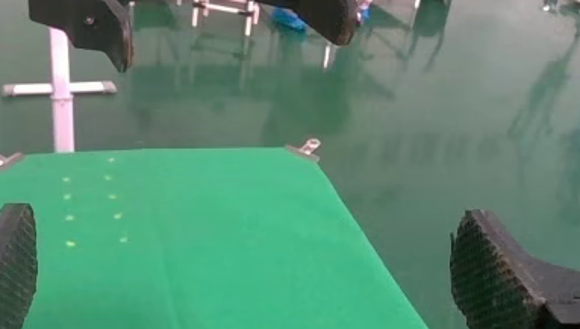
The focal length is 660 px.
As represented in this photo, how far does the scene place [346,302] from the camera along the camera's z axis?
0.957m

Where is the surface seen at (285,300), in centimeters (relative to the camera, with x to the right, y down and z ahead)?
(-0.9, 19.6, 95.0)

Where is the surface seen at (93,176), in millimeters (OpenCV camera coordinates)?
(-367, 22, 1193)

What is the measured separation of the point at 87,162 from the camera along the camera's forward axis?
1.235 m

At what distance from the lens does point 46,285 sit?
0.917 meters

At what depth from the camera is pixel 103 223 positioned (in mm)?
1071

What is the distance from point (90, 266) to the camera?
3.190ft

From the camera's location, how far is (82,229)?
41.23 inches

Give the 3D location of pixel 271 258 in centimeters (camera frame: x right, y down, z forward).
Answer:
(-3.1, 14.7, 103.1)

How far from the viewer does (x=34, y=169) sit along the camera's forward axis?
1.194 m

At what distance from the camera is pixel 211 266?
39.49 inches

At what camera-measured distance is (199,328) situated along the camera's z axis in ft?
2.896

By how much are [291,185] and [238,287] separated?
11.43 inches
